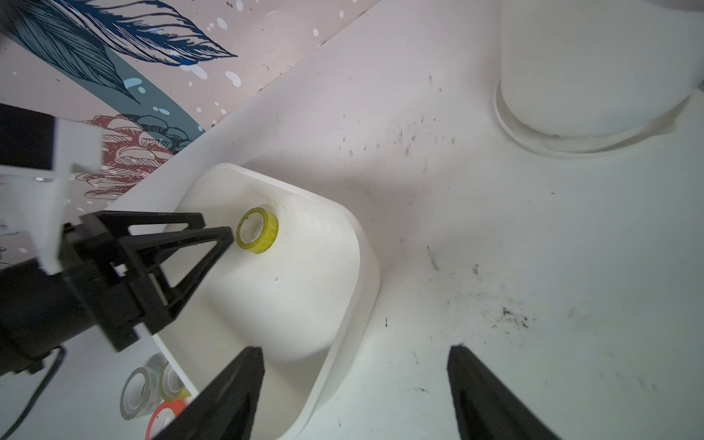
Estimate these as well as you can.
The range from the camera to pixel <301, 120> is 353 mm.
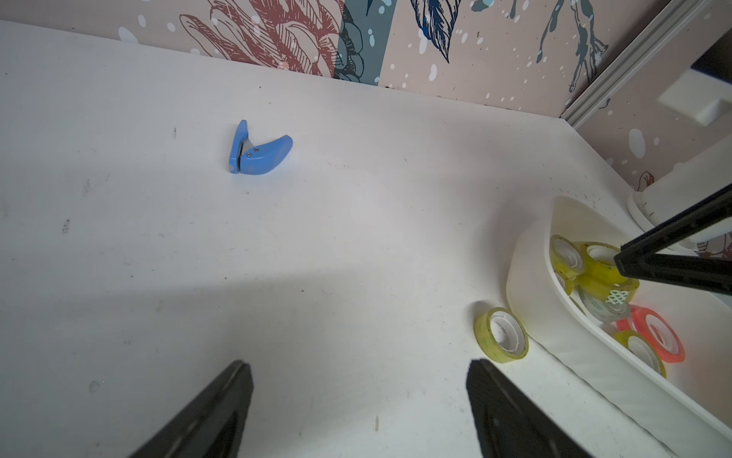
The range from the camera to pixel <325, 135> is 330 mm.
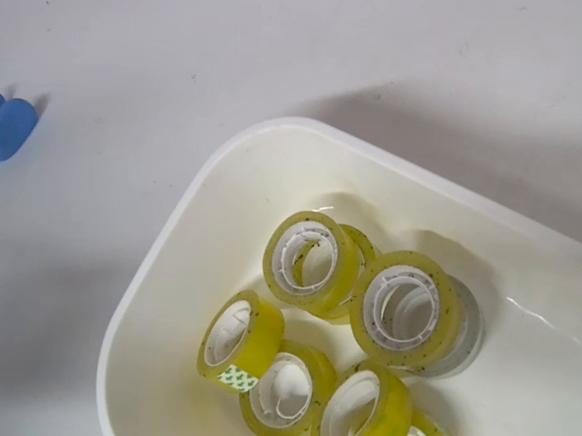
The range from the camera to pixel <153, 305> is 236 mm.
